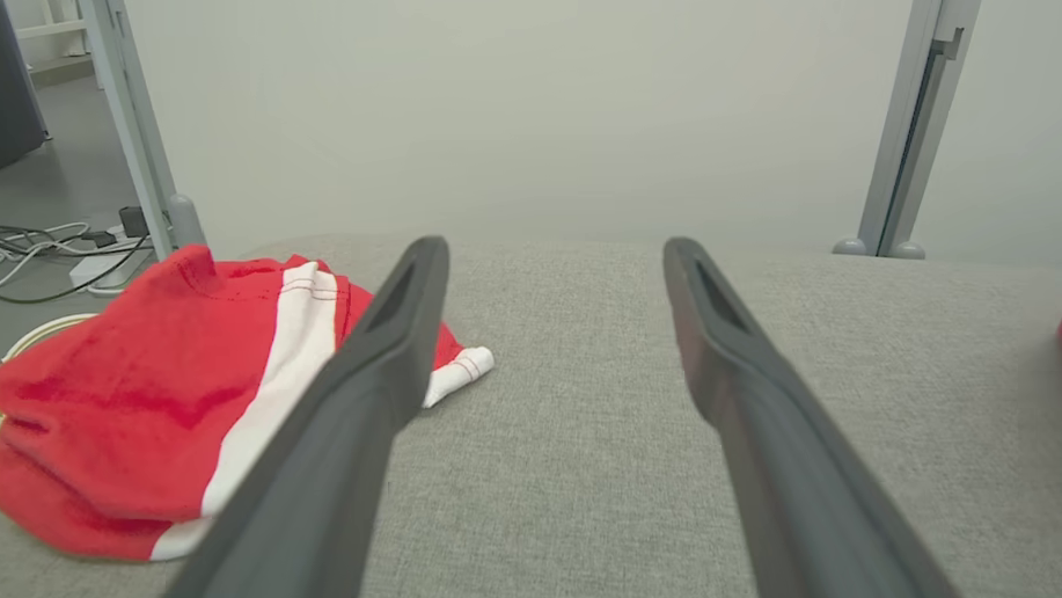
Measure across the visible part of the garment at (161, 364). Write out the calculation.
Physical size ≈ 16.5 cm
Edge pixels: (37, 537), (236, 262)
Size in pixels = sqrt((236 - 37)^2 + (537 - 262)^2) = 339 px
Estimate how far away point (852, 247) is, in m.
0.72
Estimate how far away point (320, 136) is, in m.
0.77
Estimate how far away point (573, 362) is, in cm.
31.3
